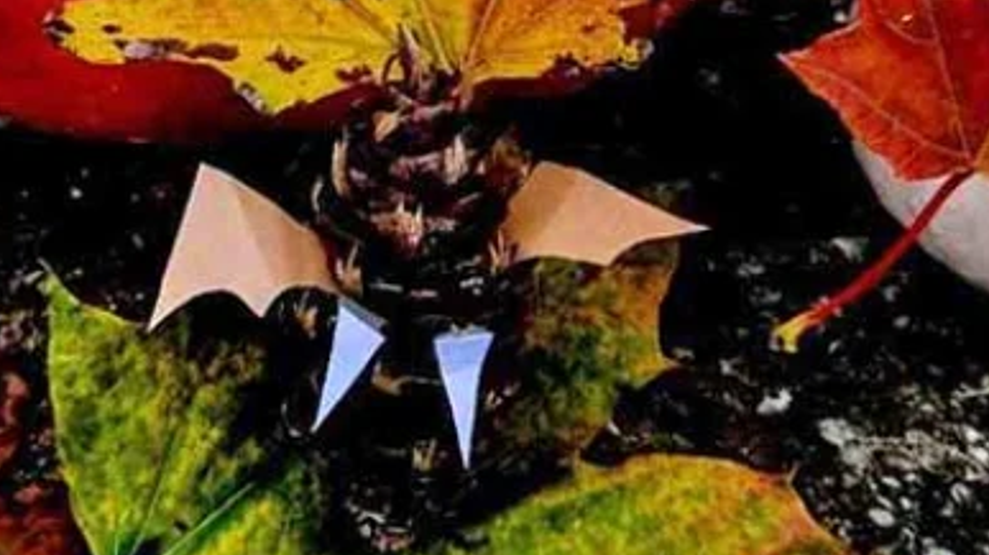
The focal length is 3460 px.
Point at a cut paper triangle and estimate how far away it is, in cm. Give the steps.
Location: (583, 218)
Opposite edges: (509, 213), (701, 231)
Apparent span = sqrt((701 - 509)**2 + (231 - 213)**2) = 193 px
Real span ~ 2.8 cm
Depth = focal length * real span / apparent span = 3460 * 2.8 / 193 = 50.2 cm
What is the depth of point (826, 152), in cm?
61.7
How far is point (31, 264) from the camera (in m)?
0.586
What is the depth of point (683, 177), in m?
0.610
